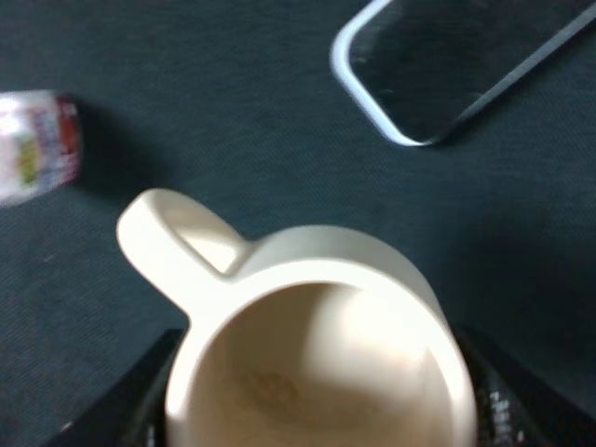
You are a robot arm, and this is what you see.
distance camera point (x=383, y=22)
Use cm.
=> 22.5
distance camera point (x=330, y=82)
Use cm.
=> 24.8
distance camera point (x=318, y=110)
Use cm.
=> 25.1
